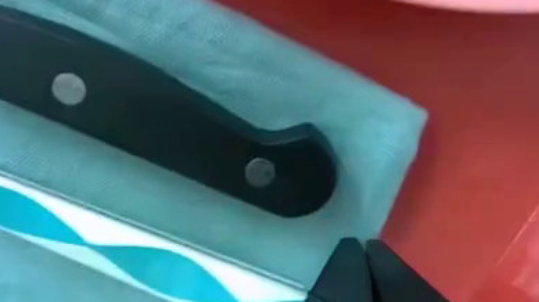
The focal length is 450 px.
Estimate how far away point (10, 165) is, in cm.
9.5
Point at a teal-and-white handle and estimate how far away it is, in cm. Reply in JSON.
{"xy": [208, 284], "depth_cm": 10.8}
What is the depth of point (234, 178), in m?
0.10
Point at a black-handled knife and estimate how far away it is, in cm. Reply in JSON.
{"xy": [11, 53], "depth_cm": 8.4}
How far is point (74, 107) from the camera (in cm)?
8.7
